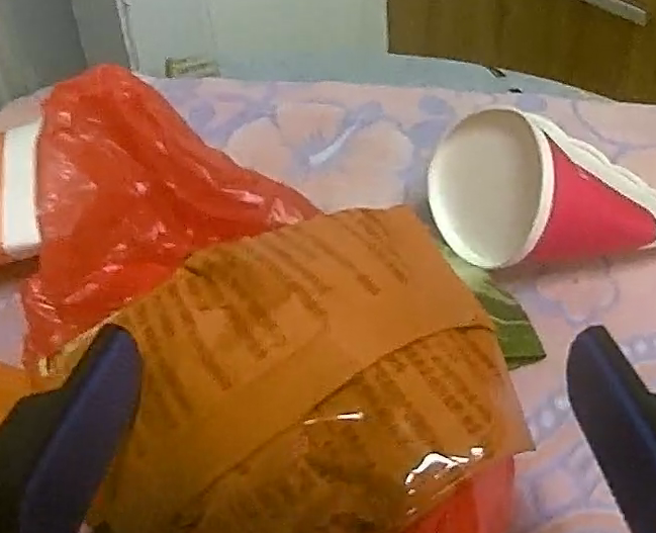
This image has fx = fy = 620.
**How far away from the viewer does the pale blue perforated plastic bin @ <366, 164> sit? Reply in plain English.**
I can't find the pale blue perforated plastic bin in this picture.

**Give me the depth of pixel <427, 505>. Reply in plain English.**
The depth is 0.097 m.

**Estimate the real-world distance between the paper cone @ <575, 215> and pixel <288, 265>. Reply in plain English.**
Approximately 0.095 m.

